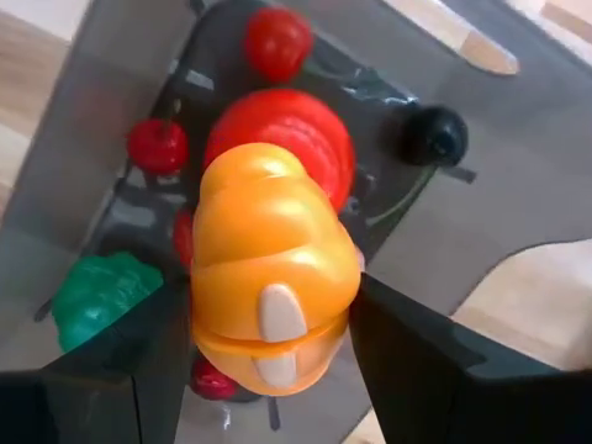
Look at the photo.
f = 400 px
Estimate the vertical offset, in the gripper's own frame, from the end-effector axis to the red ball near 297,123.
It's 1.6 in up.

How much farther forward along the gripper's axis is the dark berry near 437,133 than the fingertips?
About 2.3 in.

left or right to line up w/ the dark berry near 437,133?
Right, no doubt.

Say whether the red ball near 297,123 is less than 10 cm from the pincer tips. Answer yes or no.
yes

